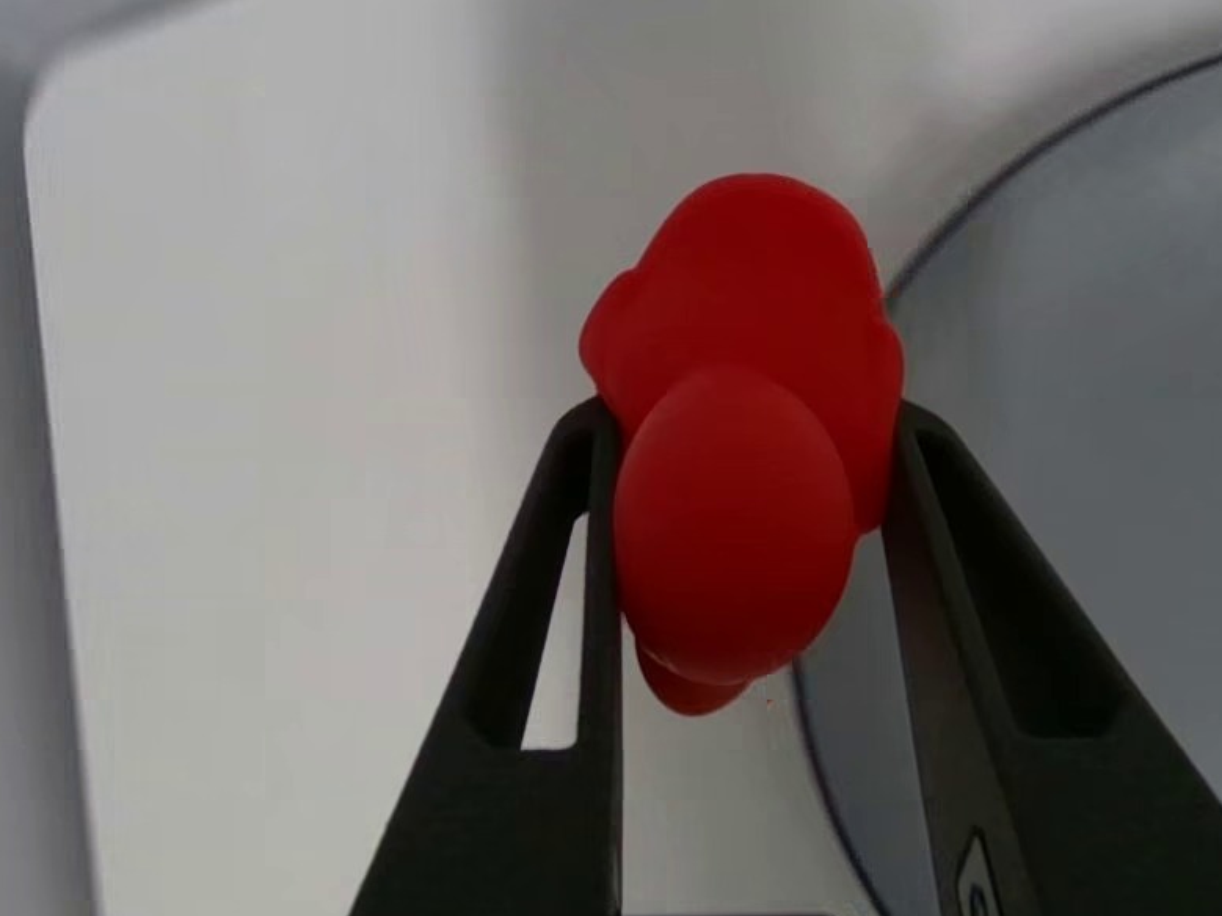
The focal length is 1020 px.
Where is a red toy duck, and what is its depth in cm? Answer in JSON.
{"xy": [739, 341], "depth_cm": 10.7}
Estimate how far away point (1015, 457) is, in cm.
22.1
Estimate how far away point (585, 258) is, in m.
0.27
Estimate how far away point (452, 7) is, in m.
0.28
